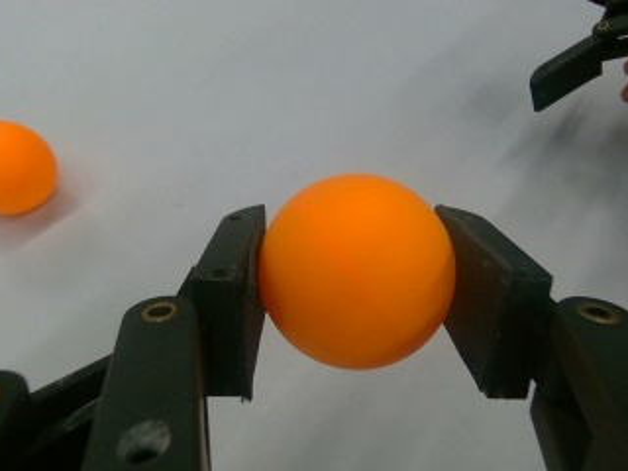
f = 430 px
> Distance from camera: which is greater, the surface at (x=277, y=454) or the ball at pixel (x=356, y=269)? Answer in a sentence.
Of the two, the surface at (x=277, y=454) and the ball at pixel (x=356, y=269), the farther is the surface at (x=277, y=454).
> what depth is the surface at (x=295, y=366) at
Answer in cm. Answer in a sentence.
Looking through the camera, the surface at (x=295, y=366) is about 17.3 centimetres away.
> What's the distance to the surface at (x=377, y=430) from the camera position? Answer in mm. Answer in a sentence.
The surface at (x=377, y=430) lies at roughly 163 millimetres from the camera.
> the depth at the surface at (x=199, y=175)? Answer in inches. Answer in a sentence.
The depth of the surface at (x=199, y=175) is 8.7 inches.
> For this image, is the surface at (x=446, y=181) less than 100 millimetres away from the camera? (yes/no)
no
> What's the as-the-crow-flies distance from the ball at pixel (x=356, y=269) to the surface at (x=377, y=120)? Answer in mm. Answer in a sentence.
Going straight from the ball at pixel (x=356, y=269) to the surface at (x=377, y=120) covers 207 millimetres.
